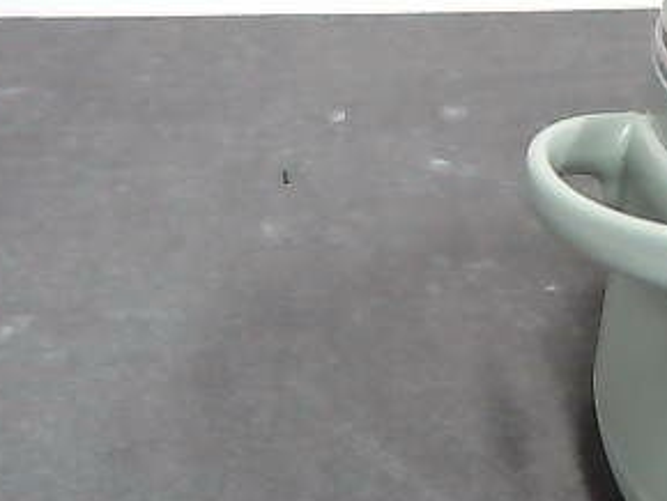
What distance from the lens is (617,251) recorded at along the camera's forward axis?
7.67 inches

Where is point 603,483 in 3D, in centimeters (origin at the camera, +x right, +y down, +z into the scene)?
(8.1, 7.0, 30.4)

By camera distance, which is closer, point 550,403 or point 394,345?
point 550,403

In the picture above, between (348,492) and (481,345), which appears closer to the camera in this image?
(348,492)

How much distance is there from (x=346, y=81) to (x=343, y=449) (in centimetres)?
34.7

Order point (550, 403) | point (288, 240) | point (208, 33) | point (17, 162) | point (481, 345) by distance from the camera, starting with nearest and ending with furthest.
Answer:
1. point (550, 403)
2. point (481, 345)
3. point (288, 240)
4. point (17, 162)
5. point (208, 33)

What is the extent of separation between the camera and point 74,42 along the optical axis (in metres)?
0.716

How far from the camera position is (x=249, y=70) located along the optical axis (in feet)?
2.159

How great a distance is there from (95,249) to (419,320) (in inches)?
5.86

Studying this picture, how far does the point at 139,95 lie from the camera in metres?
0.624

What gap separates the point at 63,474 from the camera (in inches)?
12.77

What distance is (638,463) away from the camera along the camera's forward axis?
0.828 feet

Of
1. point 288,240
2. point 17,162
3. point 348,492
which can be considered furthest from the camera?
point 17,162

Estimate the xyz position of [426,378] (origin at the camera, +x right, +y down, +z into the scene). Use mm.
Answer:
(32, 44, 360)

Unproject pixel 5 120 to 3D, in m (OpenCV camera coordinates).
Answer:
(-0.173, -0.068, 0.597)

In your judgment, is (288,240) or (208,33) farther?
(208,33)

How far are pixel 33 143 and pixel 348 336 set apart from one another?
25.2 cm

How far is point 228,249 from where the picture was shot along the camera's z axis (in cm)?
45.2

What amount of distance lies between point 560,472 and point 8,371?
0.194m

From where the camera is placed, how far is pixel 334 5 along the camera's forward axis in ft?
2.555

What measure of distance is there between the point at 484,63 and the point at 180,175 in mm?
223

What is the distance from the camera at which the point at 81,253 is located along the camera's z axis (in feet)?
1.490

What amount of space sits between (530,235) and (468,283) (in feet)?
0.166
